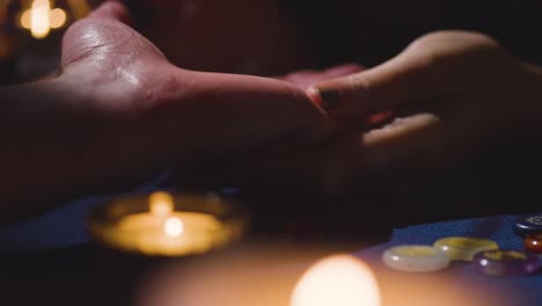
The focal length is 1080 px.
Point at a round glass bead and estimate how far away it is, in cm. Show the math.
Position in the image: (415, 259)
Endpoints: (382, 256), (448, 260)
Size in the image = √((448 − 382)² + (260 − 256)²) = 66 px
Physical size ≈ 3.1 cm
Depth = focal length × physical size ÷ size in the image = 1080 × 3.1 ÷ 66 = 50.7 cm
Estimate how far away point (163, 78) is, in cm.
55.8
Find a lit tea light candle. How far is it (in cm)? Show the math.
Position in the image: (166, 225)
Endpoints: (90, 225), (243, 224)
Size in the image = √((243 − 90)² + (225 − 224)²) = 153 px
Physical size ≈ 6.4 cm
Depth = focal length × physical size ÷ size in the image = 1080 × 6.4 ÷ 153 = 45.2 cm
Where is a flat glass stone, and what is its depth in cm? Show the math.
Position in the image: (464, 247)
Endpoints: (433, 246), (498, 246)
Size in the image = 498 − 433 = 65 px
Physical size ≈ 3.2 cm
Depth = focal length × physical size ÷ size in the image = 1080 × 3.2 ÷ 65 = 53.2 cm
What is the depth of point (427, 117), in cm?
69.9
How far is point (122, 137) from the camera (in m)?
0.539
